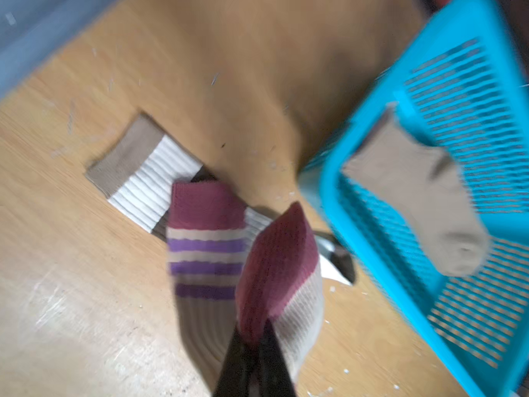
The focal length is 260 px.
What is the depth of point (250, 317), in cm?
8.3
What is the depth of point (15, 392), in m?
0.210
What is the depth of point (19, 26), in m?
0.211
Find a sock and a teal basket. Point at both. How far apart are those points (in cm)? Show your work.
Sock: pixel (409, 173), depth: about 32.2 cm
Teal basket: pixel (456, 81), depth: about 30.2 cm
Offset across the image: about 10.8 cm
Depth offset = 32.2 - 30.2 = 2.0 cm
Straight-line distance = sqrt(offset across the image^2 + depth offset^2) = sqrt(10.8^2 + 2.0^2) = 11.0 cm
